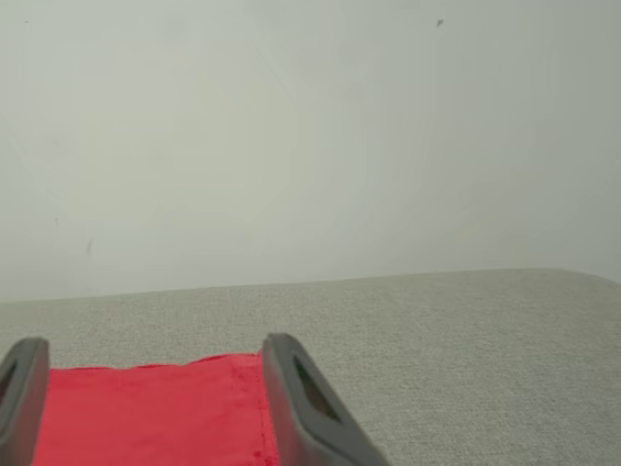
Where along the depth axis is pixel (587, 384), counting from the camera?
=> 0.344 m
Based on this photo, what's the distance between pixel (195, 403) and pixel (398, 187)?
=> 0.403 m
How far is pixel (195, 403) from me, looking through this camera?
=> 0.295 m
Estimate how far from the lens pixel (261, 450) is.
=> 0.263 m
